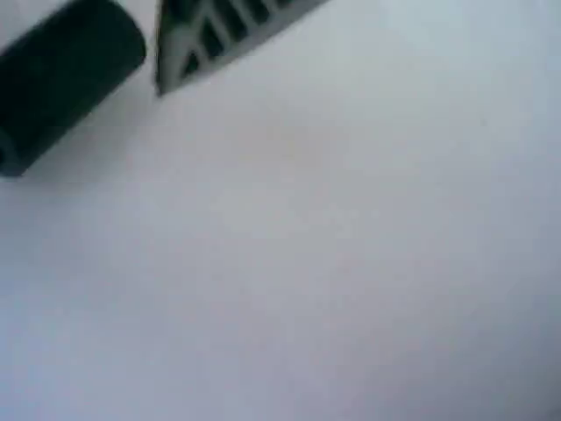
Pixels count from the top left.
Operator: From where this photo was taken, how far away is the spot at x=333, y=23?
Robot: 15.4 centimetres
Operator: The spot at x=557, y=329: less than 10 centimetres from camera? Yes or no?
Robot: no
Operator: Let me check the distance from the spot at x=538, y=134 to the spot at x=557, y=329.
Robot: 9.1 centimetres
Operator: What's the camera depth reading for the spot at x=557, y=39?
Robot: 13.9 centimetres
